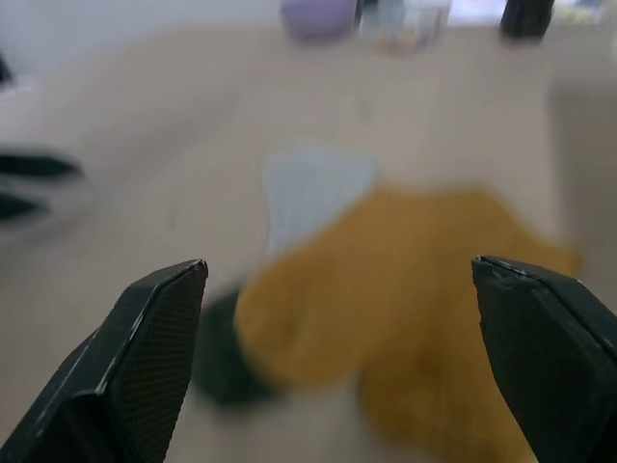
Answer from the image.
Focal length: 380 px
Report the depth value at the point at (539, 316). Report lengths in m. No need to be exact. Close to 0.07 m.
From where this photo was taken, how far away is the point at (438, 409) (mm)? 141 mm, roughly.
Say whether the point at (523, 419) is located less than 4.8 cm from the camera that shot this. No
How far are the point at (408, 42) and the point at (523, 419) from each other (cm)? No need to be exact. Straight line: 52 cm.
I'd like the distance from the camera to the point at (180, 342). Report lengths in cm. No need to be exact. It's 8 cm away.
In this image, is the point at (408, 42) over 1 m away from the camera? No
